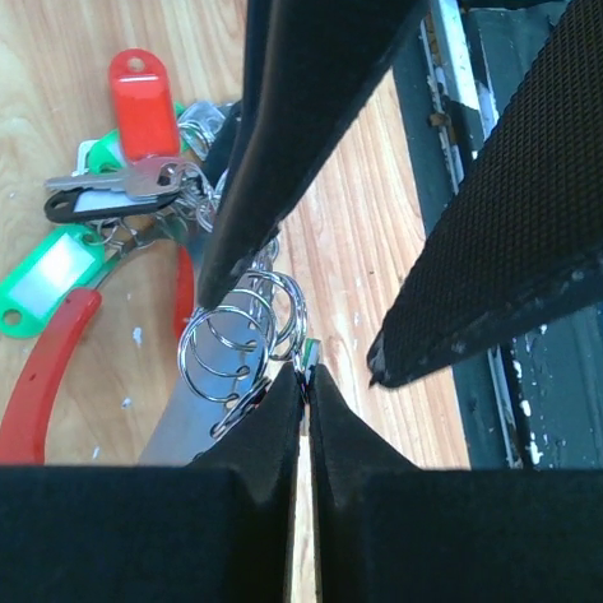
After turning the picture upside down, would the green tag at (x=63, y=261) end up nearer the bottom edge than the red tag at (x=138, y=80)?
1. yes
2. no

2

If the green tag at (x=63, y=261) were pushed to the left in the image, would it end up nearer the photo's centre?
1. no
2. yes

1

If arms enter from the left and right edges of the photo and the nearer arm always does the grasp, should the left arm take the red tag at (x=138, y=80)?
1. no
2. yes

2

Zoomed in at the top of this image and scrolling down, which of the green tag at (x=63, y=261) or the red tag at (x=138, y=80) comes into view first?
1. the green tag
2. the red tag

2

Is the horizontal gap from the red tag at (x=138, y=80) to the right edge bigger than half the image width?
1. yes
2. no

1

